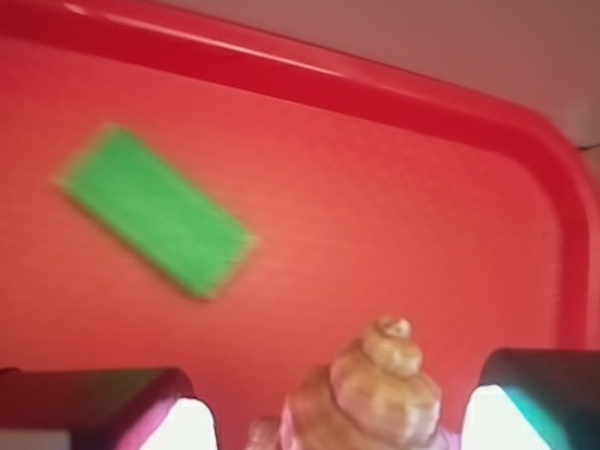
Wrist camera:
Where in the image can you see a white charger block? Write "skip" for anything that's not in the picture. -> skip
